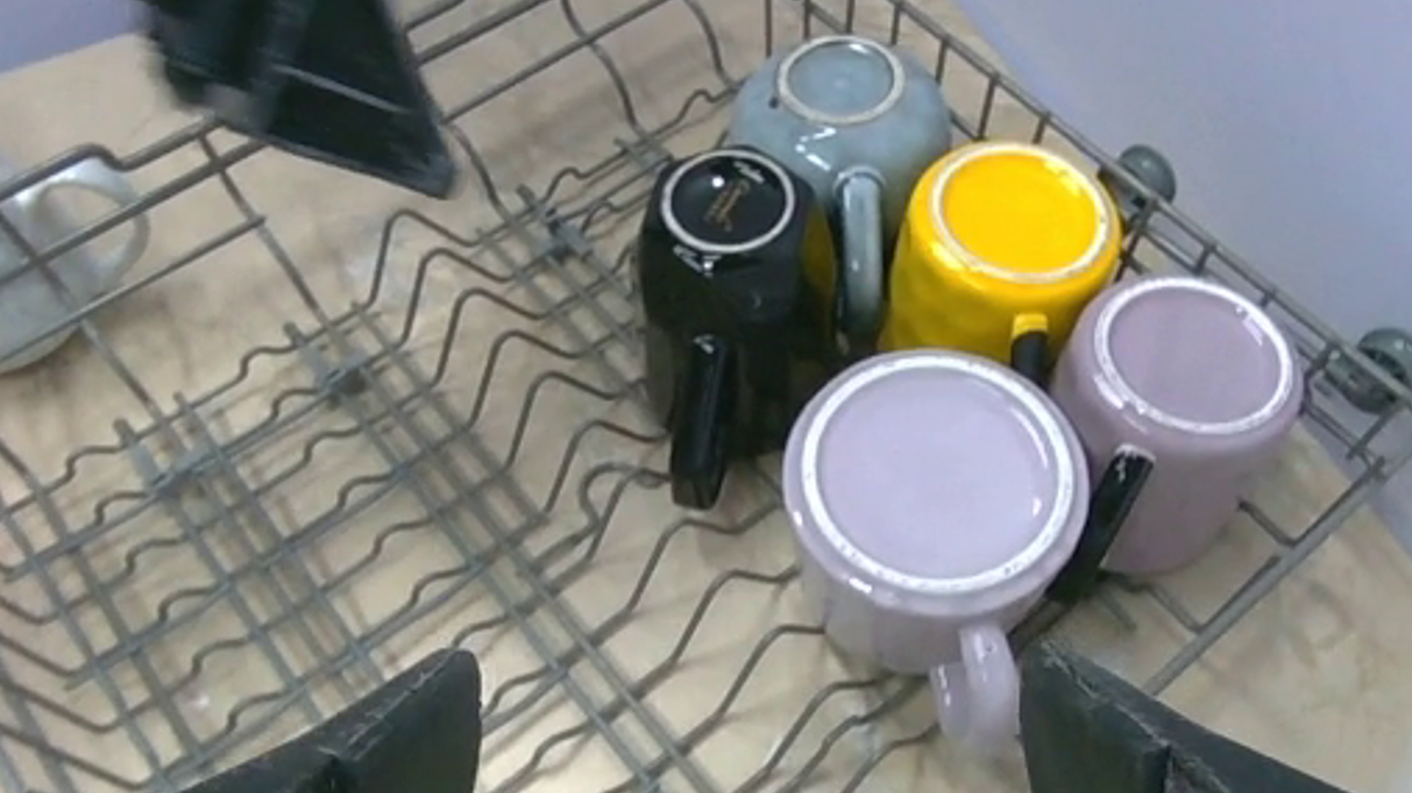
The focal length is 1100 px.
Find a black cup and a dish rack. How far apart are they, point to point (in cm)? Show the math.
Black cup: at (742, 340), depth ≈ 39.2 cm
Dish rack: at (352, 438), depth ≈ 48.3 cm
Gap across the image ≈ 17.6 cm
Depth gap = 48.3 - 39.2 = 9.1 cm
Total distance = √(gap across the image² + depth gap²) = √(17.6² + 9.1²) = 19.8 cm
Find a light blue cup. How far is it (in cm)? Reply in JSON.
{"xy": [839, 104], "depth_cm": 43.9}
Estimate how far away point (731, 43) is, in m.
0.590
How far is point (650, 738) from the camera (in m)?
0.423
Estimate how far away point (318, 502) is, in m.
0.469
